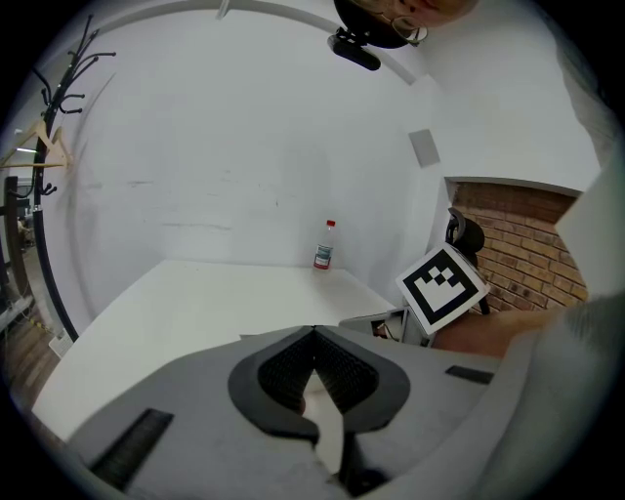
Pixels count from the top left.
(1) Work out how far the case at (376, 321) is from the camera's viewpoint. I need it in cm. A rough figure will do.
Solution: 16 cm
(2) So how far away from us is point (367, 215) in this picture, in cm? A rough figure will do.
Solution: 74 cm
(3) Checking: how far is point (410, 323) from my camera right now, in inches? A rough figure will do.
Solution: 5 in
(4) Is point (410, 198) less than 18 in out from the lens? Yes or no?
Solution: No
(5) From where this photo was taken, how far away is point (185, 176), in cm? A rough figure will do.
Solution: 41 cm
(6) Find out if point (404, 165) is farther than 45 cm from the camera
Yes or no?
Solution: Yes
